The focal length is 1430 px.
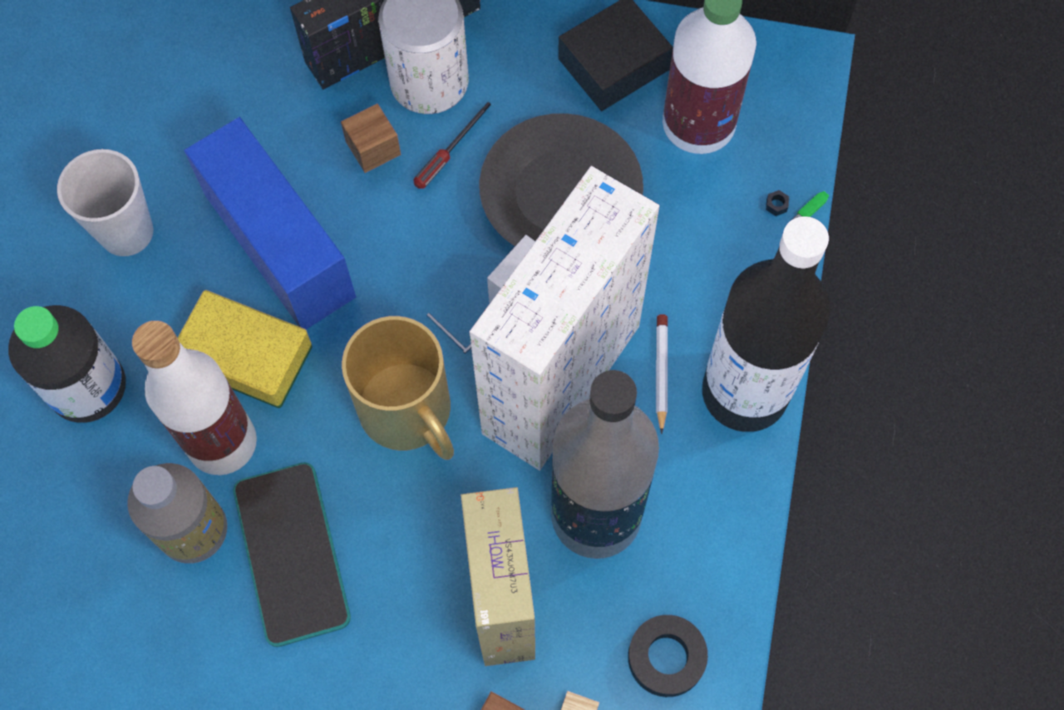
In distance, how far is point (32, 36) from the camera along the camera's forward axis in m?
1.373

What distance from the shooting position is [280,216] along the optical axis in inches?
47.50

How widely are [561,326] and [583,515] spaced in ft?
0.506

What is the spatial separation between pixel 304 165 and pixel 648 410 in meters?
0.392

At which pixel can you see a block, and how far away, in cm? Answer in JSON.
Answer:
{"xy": [371, 138], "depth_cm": 128.7}

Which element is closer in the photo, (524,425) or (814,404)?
(524,425)

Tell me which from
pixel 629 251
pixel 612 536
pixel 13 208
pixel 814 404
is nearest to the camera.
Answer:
pixel 629 251

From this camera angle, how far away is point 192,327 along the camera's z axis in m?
1.222

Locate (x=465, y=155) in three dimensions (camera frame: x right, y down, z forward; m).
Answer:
(-0.061, -0.184, 1.324)

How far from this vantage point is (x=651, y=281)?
50.24 inches

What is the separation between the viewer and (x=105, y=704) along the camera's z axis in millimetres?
1144

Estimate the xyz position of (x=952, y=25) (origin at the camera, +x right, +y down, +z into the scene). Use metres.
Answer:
(0.634, -0.497, 2.158)

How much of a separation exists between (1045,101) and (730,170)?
1000 millimetres

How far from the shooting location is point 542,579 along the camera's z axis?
1.179m

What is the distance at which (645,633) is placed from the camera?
3.750 ft

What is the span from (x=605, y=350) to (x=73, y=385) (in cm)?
43.2

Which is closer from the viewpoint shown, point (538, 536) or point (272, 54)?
point (538, 536)

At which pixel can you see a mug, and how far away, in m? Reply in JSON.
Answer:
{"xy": [396, 378], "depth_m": 1.239}

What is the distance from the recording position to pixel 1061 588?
6.053 feet
